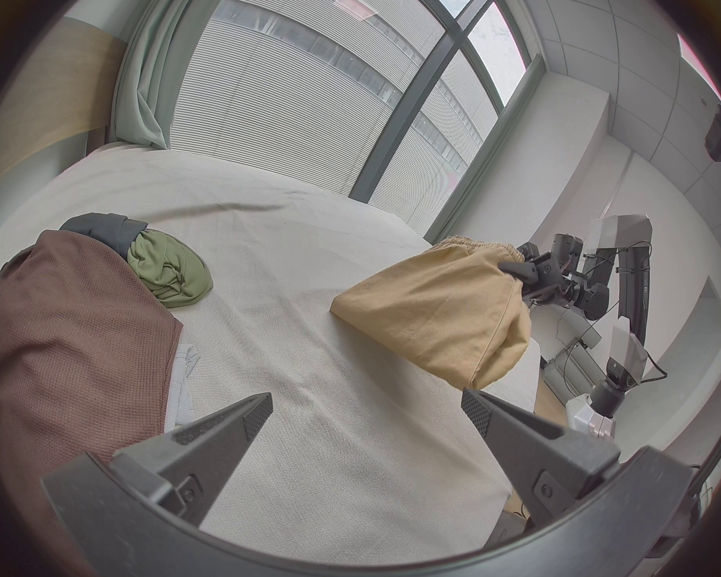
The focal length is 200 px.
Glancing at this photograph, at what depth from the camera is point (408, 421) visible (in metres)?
0.237

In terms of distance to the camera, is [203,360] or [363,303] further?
[363,303]

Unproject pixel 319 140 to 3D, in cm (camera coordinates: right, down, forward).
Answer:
(-25.6, -91.0, 107.5)

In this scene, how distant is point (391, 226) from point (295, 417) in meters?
1.147

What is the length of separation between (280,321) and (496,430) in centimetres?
27.0

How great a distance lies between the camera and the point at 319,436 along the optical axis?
17.7 centimetres

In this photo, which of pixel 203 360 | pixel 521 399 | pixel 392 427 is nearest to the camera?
pixel 203 360

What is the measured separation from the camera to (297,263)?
0.398 meters

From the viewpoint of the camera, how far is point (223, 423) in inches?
2.17

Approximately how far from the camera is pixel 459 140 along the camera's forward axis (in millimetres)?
1464

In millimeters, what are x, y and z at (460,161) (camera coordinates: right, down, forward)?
(949, -1218, 1627)

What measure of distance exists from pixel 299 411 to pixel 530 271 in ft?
1.148

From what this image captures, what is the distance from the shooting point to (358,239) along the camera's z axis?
2.248 ft

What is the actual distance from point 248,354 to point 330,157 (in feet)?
4.462

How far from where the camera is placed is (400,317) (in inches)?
9.47

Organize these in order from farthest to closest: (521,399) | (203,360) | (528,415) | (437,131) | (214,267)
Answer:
(437,131) → (521,399) → (214,267) → (203,360) → (528,415)

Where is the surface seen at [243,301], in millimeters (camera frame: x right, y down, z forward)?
(-167, 17, 264)

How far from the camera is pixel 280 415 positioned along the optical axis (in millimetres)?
177

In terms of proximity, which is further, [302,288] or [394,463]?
[302,288]

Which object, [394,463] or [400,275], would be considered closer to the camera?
[394,463]

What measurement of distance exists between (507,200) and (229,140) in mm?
2251

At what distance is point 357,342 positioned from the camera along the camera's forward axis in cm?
31.4

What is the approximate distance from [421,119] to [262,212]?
1.463 metres
